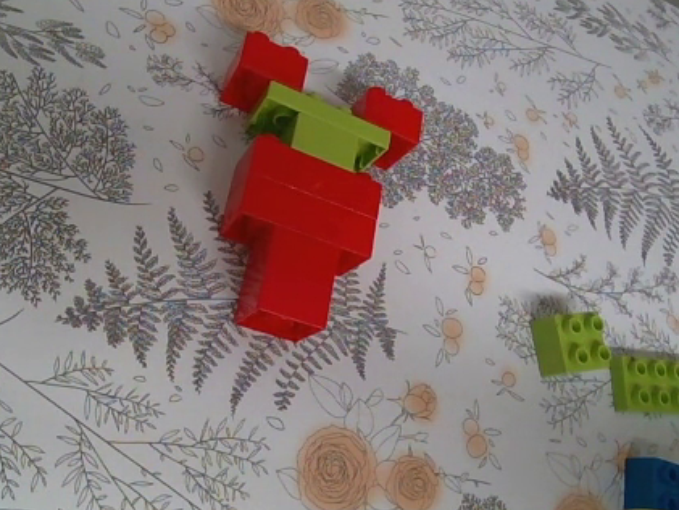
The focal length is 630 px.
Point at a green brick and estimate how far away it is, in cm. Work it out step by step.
Location: (568, 339)
Edges: (535, 348), (602, 338)
Span in pixels = sqrt((602 - 535)^2 + (348 - 338)^2) = 68 px
True span: about 3.5 cm
Distance from the camera = focal length * true span / span in pixels = 630 * 3.5 / 68 = 32.4 cm
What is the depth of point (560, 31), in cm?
41.7
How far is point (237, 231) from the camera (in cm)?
28.1
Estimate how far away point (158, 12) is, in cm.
30.6
